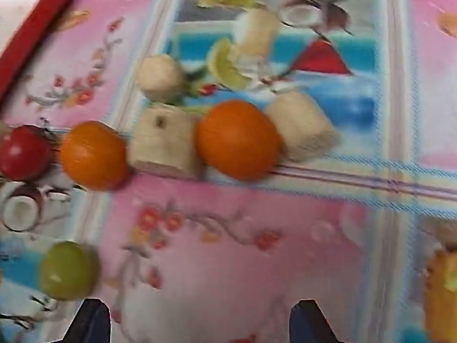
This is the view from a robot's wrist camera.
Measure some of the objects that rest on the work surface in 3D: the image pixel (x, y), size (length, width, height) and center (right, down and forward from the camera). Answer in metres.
1. green round fruit: [69, 270]; [0.027, 0.024, 0.020]; [-0.073, 0.047, 0.170] m

